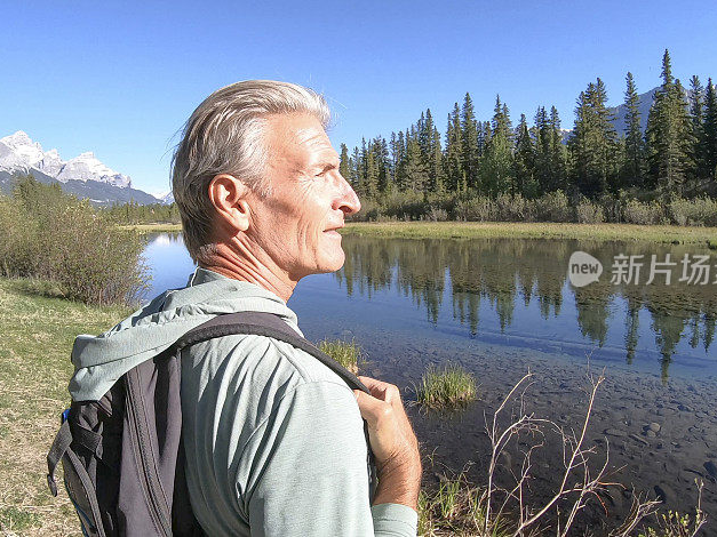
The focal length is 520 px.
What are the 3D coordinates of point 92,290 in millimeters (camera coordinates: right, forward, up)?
(-7510, 14819, -627)

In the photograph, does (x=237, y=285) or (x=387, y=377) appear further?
(x=387, y=377)

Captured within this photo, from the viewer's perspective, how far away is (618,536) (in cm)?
476

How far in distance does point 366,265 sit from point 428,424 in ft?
64.2

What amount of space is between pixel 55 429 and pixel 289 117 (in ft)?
19.2

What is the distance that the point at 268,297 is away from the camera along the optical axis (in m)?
1.04

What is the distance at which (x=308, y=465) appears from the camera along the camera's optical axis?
2.55ft

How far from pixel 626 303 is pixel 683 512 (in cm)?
1150

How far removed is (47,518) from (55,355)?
5137mm

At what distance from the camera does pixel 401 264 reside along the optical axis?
26787mm

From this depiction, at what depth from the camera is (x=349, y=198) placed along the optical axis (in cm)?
129

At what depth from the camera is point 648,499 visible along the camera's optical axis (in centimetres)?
572

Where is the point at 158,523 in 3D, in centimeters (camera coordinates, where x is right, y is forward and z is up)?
(-35, 91, -45)

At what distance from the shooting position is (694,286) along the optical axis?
1834 centimetres

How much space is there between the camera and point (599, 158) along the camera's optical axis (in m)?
55.3

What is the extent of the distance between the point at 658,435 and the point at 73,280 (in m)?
14.5

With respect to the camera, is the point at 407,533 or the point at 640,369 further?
the point at 640,369

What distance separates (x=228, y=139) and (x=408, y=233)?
45.8 meters

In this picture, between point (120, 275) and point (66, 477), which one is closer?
point (66, 477)

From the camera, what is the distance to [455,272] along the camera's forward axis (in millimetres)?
22919

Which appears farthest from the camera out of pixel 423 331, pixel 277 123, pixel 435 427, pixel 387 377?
pixel 423 331

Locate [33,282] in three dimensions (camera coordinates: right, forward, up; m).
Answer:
(-10.38, 16.83, -0.45)

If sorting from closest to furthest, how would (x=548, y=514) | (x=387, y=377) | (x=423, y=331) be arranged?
(x=548, y=514), (x=387, y=377), (x=423, y=331)
